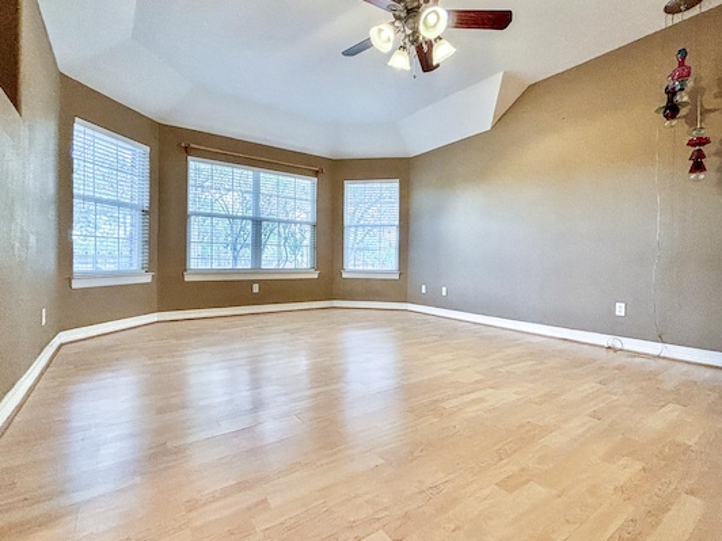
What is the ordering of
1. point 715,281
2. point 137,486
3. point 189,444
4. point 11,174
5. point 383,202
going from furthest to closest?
point 383,202 > point 715,281 > point 11,174 > point 189,444 > point 137,486

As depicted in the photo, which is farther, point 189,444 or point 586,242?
point 586,242

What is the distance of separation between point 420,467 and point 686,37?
3.75 metres

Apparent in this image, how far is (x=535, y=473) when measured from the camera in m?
1.31

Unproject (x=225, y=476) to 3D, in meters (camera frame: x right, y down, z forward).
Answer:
(-0.49, 0.75, 1.30)

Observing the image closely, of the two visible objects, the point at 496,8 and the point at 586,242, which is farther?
the point at 586,242

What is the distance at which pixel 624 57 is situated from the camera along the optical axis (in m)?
2.98

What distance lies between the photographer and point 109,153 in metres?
3.66

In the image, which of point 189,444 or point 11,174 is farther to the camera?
point 11,174

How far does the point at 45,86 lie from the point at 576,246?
4707mm

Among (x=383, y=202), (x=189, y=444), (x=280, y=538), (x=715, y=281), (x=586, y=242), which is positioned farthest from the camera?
(x=383, y=202)

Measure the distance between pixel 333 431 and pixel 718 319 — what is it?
3.02 m

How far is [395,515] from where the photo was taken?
109 cm

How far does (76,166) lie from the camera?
3284 mm

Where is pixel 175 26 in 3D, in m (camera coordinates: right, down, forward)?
(-1.56, -2.07, 2.91)

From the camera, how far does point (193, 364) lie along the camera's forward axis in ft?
8.76

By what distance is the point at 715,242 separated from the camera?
2555 mm

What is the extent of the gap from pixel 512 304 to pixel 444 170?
2.10 m

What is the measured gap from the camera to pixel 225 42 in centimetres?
314

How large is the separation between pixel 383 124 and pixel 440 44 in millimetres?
2834

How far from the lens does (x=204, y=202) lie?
4598 mm

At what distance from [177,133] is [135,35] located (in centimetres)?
136

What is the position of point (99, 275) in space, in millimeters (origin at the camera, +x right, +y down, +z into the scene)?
(-2603, 48, 3526)
